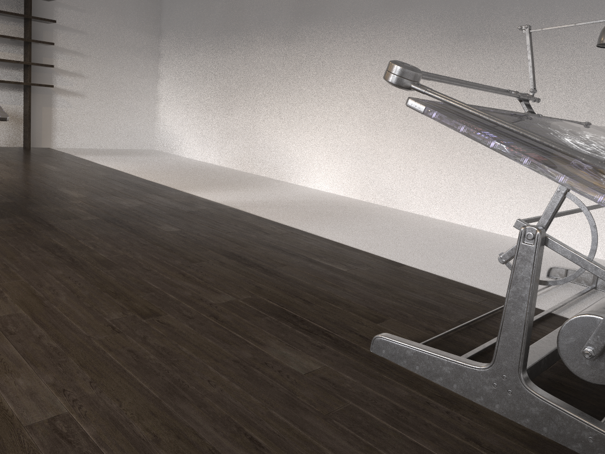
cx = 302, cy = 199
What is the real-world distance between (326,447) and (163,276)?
4.53ft

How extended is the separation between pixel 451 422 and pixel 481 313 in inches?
39.5

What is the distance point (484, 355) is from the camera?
6.48ft

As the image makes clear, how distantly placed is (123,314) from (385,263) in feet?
5.19

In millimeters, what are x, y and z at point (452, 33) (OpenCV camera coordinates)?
(1284, -1418, 4467)

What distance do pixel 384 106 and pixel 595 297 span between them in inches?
106

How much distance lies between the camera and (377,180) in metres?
5.11

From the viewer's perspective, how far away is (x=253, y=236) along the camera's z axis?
11.1 feet

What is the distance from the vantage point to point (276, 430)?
139 centimetres

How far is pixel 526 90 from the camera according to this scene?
4061mm

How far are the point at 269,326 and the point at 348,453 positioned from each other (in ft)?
2.52

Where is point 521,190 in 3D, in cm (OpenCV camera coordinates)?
(173, -7, 412)

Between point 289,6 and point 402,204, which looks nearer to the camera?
point 402,204

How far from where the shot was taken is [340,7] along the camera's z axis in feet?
17.5

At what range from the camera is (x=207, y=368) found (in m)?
1.68

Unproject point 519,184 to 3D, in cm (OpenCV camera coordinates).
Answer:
(172, -12, 414)

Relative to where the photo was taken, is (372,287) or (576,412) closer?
(576,412)

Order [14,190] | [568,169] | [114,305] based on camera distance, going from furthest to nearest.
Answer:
[14,190] → [114,305] → [568,169]

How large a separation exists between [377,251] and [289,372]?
5.70 feet

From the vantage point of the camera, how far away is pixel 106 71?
7335mm

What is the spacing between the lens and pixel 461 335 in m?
2.14

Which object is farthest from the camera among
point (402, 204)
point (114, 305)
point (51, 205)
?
point (402, 204)

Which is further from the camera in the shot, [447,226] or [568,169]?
[447,226]
